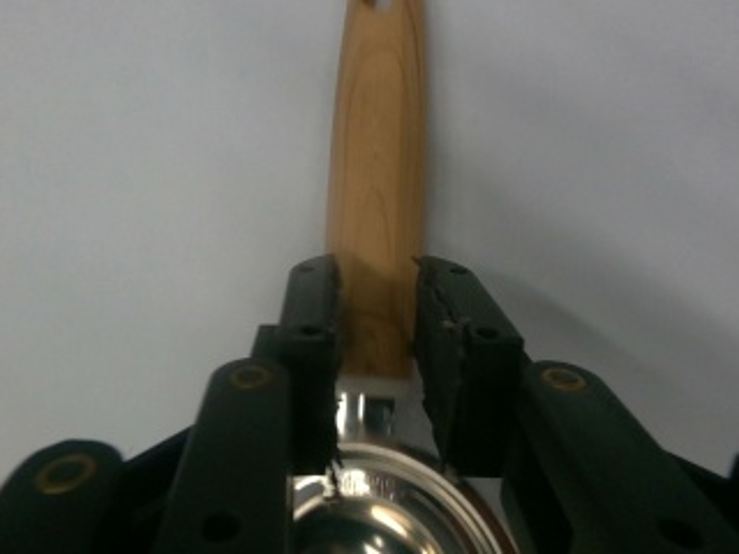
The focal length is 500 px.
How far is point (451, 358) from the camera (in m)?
0.079
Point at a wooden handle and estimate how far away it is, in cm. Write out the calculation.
Position in the image: (379, 98)
Edges: (332, 186), (424, 190)
Span in pixels = sqrt((424 - 332)**2 + (190 - 186)**2) = 92 px
Physical span ~ 1.9 cm
Depth = focal length * physical span / span in pixels = 500 * 1.9 / 92 = 10.3 cm
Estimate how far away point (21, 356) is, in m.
0.143
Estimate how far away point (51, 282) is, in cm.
14.5
